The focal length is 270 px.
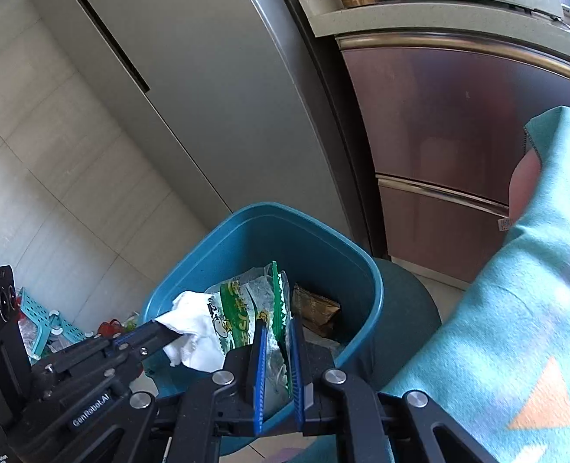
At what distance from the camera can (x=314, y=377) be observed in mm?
76

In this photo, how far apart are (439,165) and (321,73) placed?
0.30m

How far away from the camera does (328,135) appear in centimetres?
52.2

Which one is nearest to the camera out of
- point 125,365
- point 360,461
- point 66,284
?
point 360,461

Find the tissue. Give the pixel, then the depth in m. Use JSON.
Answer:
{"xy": [196, 334], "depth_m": 0.161}

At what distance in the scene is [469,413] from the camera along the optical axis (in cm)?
6.4

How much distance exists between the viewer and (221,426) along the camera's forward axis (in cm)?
5.9

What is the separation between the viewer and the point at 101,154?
907 millimetres

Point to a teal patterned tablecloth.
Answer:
(534,330)

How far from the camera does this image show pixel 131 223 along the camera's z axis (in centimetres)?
108.1

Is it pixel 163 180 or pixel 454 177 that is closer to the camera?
pixel 454 177

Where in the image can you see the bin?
[342,256]

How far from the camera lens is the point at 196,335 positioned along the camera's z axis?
0.530ft

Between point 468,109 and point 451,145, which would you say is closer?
point 468,109

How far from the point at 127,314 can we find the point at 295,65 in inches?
51.29

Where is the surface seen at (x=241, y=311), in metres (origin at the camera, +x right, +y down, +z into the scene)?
(-0.024, 0.045, 0.142)

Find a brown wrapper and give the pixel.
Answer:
(312, 308)

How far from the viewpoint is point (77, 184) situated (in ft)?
2.78

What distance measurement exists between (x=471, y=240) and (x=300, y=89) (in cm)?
52.3

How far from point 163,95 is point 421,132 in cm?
65.7

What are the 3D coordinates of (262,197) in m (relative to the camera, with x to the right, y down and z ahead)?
(-0.067, -0.106, 0.812)

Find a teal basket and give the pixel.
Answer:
[43,321]
